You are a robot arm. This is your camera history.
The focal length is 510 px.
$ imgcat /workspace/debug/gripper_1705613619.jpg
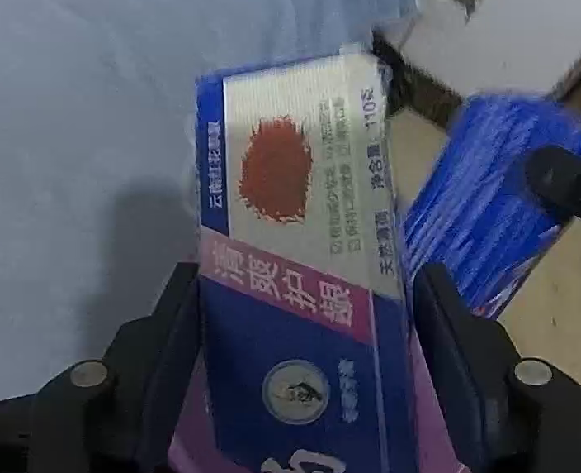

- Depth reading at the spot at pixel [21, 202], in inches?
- approximately 10.6 inches
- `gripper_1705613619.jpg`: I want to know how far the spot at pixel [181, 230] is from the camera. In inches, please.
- approximately 12.7 inches
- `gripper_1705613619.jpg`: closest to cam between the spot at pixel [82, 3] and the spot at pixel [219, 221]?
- the spot at pixel [219, 221]
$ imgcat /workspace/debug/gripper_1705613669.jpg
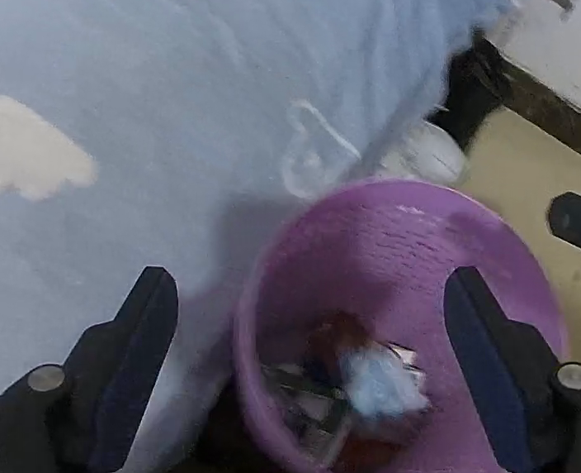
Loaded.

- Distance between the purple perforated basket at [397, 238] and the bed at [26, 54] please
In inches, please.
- approximately 12.7 inches
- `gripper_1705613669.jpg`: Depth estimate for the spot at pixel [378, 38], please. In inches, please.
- approximately 16.8 inches
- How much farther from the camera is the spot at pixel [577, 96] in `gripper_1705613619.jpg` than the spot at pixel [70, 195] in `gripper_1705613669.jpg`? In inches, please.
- 20.6 inches
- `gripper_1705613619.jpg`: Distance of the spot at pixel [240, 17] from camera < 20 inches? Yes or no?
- yes
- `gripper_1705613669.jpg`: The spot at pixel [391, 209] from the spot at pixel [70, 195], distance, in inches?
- approximately 8.5 inches
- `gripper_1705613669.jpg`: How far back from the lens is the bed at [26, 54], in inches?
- approximately 13.3 inches
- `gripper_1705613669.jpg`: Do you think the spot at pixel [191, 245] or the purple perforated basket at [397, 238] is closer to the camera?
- the spot at pixel [191, 245]
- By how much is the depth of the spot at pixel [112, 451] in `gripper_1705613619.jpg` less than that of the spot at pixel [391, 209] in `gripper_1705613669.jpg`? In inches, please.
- 11.5 inches
